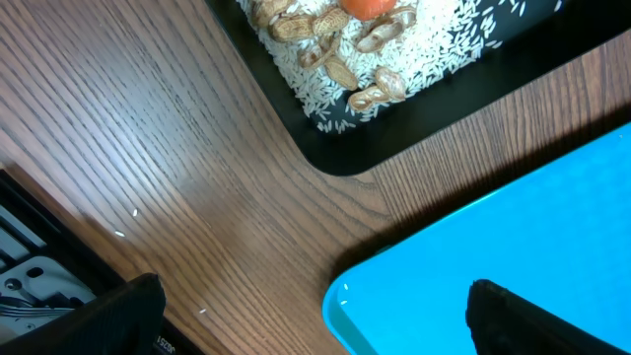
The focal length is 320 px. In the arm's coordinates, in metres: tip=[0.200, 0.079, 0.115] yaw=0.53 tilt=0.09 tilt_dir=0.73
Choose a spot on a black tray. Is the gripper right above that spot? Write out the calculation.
Black tray: pixel (325, 157)
Going straight down, the gripper lands at: (298, 150)
Error right in the image ≈ 0.015 m
Error up in the image ≈ 0.003 m
Image right, in the arm's axes = (cos(yaw), sin(yaw)) = (cos(0.53), sin(0.53)) = (0.863, 0.506)
Image up, in the arm's axes = (-sin(yaw), cos(yaw)) = (-0.506, 0.863)
Move = error right × image right + error up × image up = 0.015 × (0.863, 0.506) + 0.003 × (-0.506, 0.863) = (0.011, 0.010) m
Goal = tip + move = (0.200, 0.079) + (0.011, 0.010) = (0.211, 0.089) m
Distance to move = √(0.011² + 0.010²) = 0.015 m
Lined up (within 0.02 m)? 0.015 < 0.02, so yes
